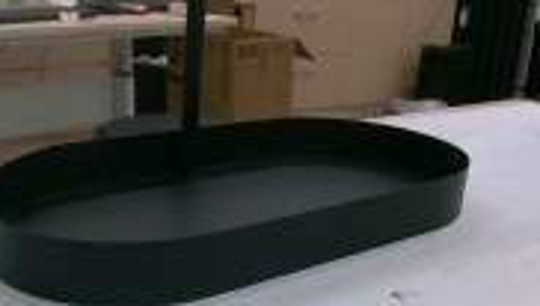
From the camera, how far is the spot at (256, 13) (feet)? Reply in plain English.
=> The spot at (256, 13) sits about 9.4 feet away.
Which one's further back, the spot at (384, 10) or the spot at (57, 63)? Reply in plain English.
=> The spot at (384, 10), it's more distant.
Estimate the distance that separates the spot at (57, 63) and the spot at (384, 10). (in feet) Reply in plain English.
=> Looks like 5.7 feet.
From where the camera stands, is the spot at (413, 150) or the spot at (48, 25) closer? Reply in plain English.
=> The spot at (413, 150) is nearer.
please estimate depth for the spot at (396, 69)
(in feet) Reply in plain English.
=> Somewhere near 11.1 feet.
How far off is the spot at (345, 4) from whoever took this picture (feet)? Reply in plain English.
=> 10.2 feet, roughly.
